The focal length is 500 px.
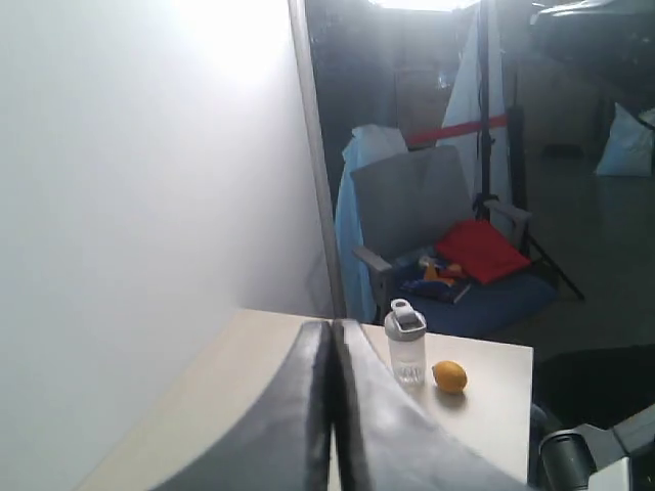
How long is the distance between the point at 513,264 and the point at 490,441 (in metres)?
1.087

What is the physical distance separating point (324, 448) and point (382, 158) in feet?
6.217

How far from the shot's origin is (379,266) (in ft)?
5.096

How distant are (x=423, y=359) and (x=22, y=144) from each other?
753 millimetres

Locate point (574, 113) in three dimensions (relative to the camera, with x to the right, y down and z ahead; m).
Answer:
(1.470, -0.648, 3.003)

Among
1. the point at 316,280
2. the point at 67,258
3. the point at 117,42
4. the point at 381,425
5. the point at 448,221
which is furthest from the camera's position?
the point at 448,221

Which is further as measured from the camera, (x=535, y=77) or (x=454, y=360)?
(x=535, y=77)

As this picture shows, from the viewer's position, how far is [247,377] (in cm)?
104.9

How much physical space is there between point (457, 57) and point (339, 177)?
754mm

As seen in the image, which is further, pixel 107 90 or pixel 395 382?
pixel 107 90

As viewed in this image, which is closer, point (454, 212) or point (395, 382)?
point (395, 382)

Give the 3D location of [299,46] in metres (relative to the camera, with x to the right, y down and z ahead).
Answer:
(-0.078, -0.521, 1.495)

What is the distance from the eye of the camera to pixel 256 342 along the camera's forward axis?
115.9 centimetres

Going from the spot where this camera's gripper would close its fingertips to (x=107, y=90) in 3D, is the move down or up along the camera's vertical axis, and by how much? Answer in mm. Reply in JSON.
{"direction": "up", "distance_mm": 258}

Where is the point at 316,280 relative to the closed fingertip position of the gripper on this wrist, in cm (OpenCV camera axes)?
(-3.2, 16.6, 159.1)

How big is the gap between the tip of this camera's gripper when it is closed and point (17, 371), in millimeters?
796

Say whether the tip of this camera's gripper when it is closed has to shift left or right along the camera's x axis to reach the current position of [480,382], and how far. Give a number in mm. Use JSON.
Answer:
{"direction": "right", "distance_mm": 288}

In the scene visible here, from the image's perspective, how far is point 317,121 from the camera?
158.4 centimetres

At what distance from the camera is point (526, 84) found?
2.808 m

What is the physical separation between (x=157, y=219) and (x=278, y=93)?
579 millimetres

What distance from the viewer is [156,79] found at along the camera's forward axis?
96.8 cm

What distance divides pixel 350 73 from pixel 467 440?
129.5 cm

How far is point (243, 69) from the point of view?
1.242 metres

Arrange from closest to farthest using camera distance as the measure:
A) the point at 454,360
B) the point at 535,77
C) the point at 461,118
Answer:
the point at 454,360 → the point at 461,118 → the point at 535,77

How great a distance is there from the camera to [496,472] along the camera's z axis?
6.2 cm

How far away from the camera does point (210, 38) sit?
43.94 inches

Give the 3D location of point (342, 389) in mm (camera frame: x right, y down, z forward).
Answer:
(3, 30, 92)
